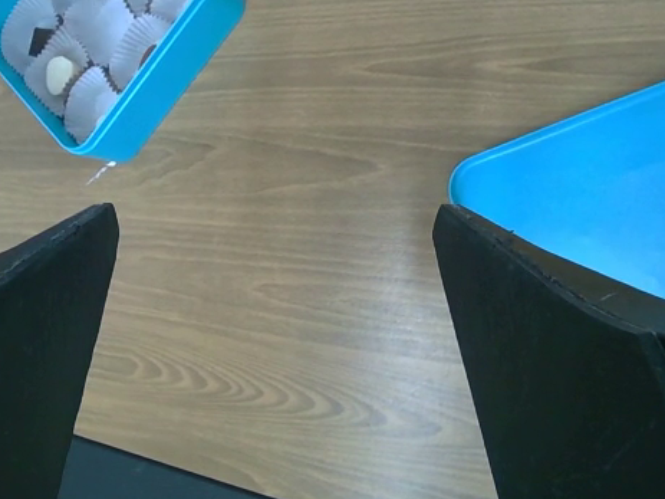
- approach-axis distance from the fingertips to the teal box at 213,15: 0.27 m
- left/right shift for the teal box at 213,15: 0.04 m left
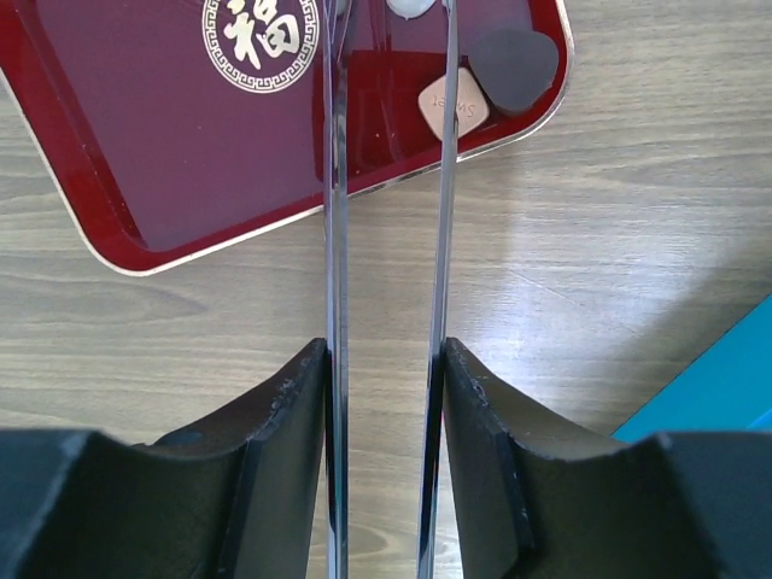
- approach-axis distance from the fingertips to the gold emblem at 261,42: 0.14 m
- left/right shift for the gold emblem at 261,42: 0.06 m left
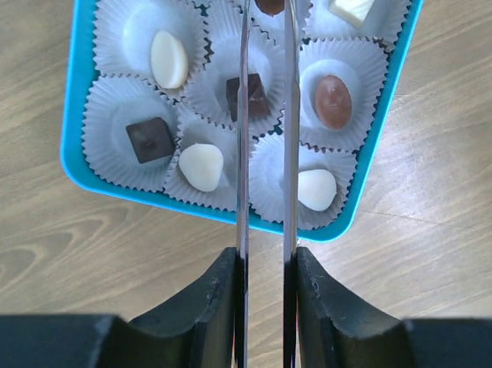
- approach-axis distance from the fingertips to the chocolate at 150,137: 0.11 m
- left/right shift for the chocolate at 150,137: 0.08 m left
